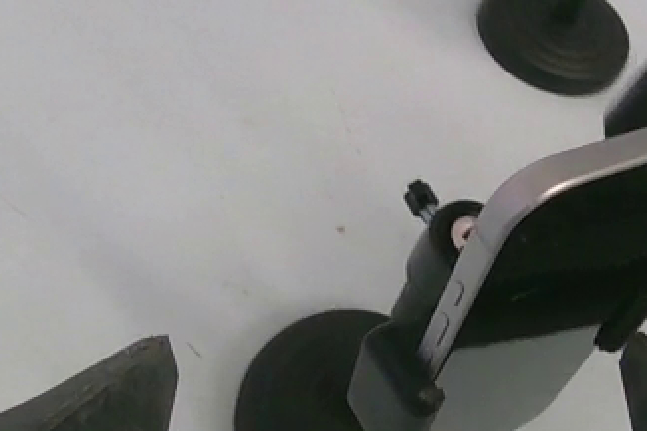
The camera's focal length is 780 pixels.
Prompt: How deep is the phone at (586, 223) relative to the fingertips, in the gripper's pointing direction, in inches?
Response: 1 inch

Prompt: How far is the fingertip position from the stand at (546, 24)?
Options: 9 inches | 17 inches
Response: 17 inches

